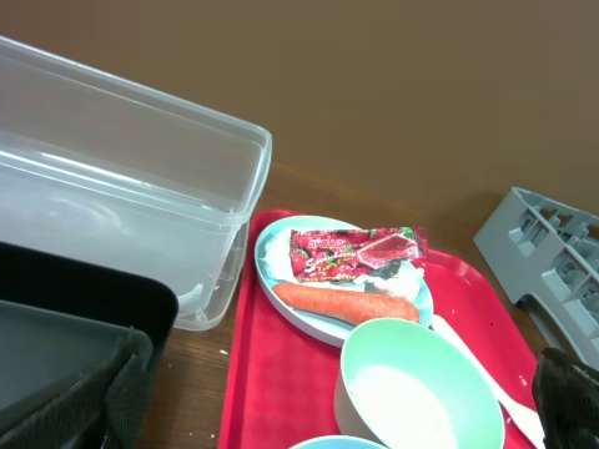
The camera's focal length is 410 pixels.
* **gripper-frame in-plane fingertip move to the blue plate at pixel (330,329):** 0.009 meters left, then 0.160 meters down
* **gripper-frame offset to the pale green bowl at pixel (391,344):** 0.041 meters right, then 0.155 meters down, then 0.177 meters forward
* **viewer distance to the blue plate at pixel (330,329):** 0.346 meters
